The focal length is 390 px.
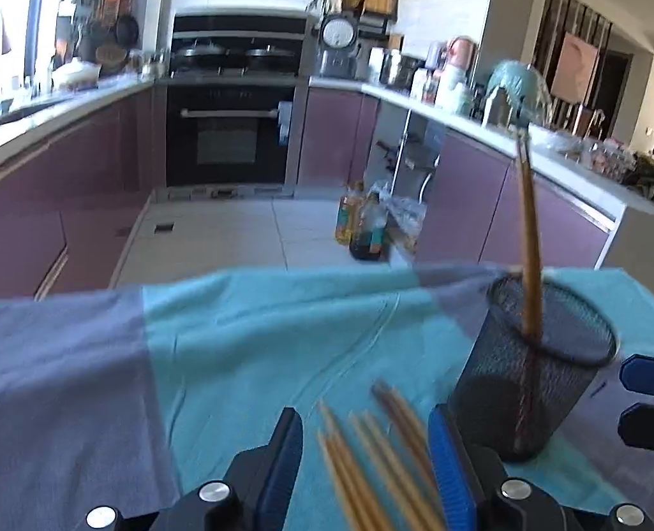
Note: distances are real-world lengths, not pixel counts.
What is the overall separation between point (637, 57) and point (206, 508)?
5150mm

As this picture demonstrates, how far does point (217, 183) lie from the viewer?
2337 millimetres

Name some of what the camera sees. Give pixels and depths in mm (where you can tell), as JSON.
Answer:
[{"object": "oven", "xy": [229, 128], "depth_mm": 2175}, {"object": "black mesh cup", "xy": [526, 389]}]

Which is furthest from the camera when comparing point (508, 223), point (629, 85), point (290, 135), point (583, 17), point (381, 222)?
point (629, 85)

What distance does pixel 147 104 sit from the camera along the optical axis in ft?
6.351

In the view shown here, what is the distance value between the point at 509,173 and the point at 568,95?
3065mm

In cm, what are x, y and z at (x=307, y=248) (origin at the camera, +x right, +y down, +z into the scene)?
(-9.5, -8.7, 196.1)

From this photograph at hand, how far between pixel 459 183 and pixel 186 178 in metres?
1.644

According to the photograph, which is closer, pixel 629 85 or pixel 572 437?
pixel 572 437

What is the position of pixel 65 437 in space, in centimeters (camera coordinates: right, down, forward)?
(-16.6, 9.8, 18.6)

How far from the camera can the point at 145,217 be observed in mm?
2092

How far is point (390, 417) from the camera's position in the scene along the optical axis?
244 mm

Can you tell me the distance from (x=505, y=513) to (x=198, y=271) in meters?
1.724

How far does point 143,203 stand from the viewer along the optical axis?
2.085m

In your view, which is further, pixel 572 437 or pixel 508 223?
pixel 508 223

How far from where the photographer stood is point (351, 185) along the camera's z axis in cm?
249.5

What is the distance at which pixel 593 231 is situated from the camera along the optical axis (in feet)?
2.330

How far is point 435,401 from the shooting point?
25.9 centimetres
